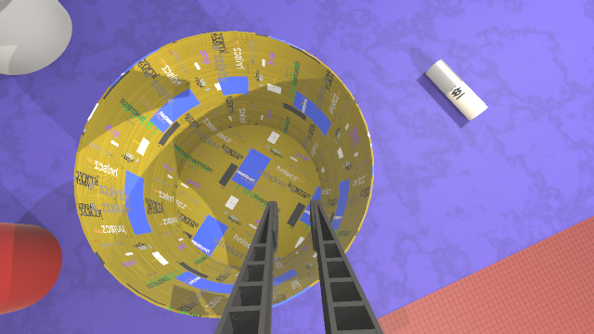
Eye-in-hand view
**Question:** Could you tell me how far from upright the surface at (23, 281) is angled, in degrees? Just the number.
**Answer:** 0

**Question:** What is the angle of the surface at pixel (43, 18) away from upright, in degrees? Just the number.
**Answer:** 2

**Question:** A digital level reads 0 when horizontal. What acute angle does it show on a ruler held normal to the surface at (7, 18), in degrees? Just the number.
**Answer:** 1

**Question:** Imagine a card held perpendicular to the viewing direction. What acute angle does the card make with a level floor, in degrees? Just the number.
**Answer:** 15

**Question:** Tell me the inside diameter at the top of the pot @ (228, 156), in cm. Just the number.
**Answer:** 16.8

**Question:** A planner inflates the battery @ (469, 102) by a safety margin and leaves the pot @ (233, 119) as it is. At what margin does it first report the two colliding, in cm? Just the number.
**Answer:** 15.6

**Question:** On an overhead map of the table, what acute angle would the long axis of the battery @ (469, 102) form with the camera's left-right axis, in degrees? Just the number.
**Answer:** 53

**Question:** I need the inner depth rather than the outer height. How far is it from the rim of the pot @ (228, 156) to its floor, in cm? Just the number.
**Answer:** 11.9

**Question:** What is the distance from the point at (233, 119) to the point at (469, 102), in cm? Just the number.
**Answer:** 24.2

